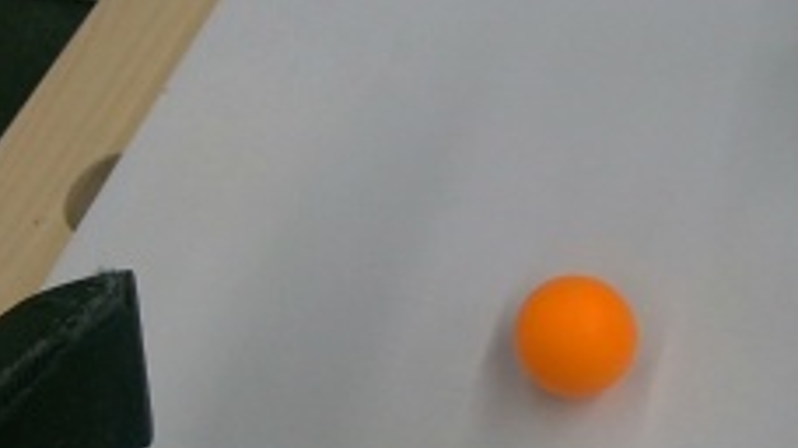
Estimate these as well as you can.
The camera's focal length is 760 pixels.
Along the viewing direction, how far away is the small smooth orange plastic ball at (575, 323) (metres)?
~0.239 metres
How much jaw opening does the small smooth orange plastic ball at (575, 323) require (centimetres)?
~3.8 centimetres
